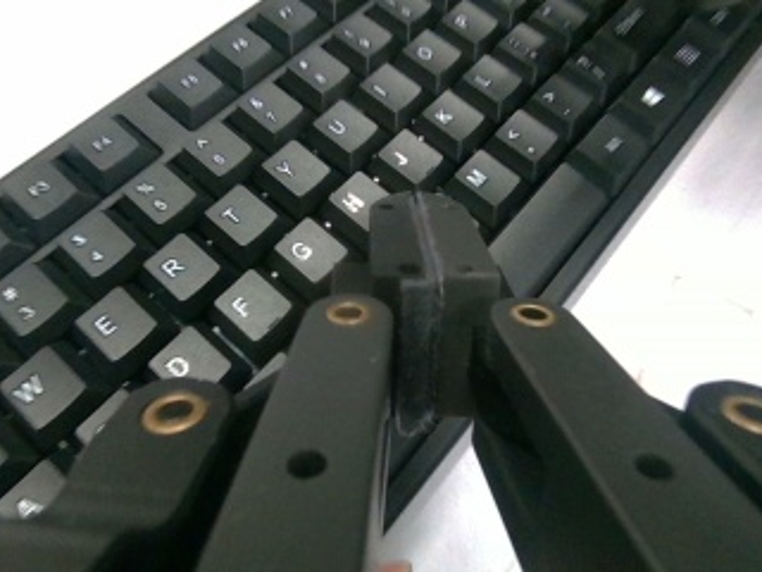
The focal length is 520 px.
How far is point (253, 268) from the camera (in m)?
0.122
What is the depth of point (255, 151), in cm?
13.5
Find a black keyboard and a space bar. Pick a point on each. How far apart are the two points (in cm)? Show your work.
Black keyboard: pixel (129, 268), depth ≈ 12.2 cm
Space bar: pixel (534, 244), depth ≈ 13.2 cm
Gap across the image ≈ 9.9 cm
Depth gap = 13.2 − 12.2 = 1.0 cm
Straight-line distance = √(gap across the image² + depth gap²) = √(9.9² + 1.0²) = 10.0 cm
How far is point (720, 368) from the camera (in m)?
0.140
